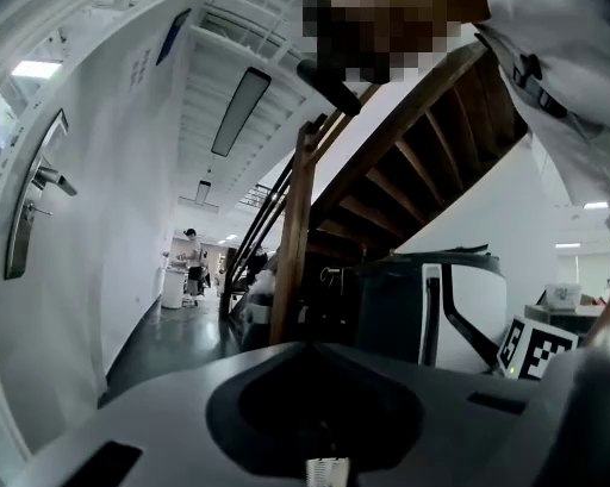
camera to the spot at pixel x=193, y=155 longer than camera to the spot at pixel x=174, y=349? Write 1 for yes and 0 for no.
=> 1
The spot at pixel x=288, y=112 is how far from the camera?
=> 1.68 metres
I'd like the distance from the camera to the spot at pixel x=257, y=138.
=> 2.11 metres
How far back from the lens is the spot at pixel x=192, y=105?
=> 1.52 metres
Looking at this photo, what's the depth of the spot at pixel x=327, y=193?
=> 1.34 metres
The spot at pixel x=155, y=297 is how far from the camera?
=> 2.78 metres
